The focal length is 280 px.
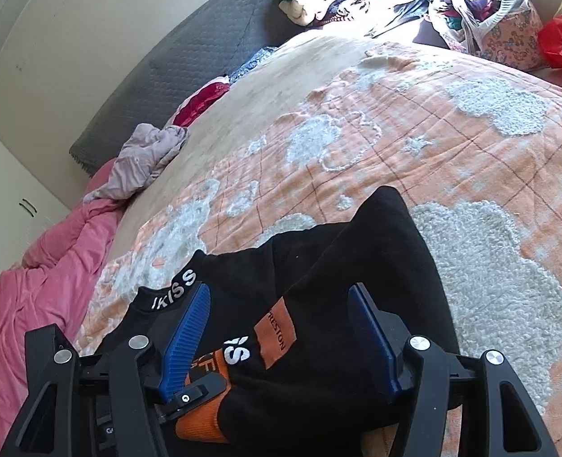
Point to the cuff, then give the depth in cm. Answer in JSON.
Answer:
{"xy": [202, 414], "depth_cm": 16.8}

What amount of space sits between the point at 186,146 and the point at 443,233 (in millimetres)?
1087

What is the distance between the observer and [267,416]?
0.145 metres

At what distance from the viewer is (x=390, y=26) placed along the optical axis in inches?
40.78

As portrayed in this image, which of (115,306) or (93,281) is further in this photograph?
(93,281)

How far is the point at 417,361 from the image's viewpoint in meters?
0.068

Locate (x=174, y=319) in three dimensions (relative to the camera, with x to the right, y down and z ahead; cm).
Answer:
(-3.9, 3.3, 9.1)

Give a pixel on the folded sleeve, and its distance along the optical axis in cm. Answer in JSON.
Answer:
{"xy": [371, 265], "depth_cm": 16.1}

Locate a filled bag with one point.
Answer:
[487, 5]

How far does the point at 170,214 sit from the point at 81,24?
2365 mm

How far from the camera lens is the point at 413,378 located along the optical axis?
0.064 m

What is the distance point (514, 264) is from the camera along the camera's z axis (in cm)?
12.3

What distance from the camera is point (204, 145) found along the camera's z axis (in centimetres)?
86.2

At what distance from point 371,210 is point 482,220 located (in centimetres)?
8.4

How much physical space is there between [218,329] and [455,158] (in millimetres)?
269

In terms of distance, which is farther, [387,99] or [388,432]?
[387,99]

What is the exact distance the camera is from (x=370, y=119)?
1.076ft

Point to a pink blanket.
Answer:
[43,283]

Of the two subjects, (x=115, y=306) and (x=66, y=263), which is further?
(x=66, y=263)

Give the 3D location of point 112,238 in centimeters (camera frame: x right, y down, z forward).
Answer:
(-66.8, 4.6, 95.2)

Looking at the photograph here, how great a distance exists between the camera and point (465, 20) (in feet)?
2.236

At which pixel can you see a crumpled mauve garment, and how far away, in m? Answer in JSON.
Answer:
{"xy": [146, 162], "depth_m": 1.065}
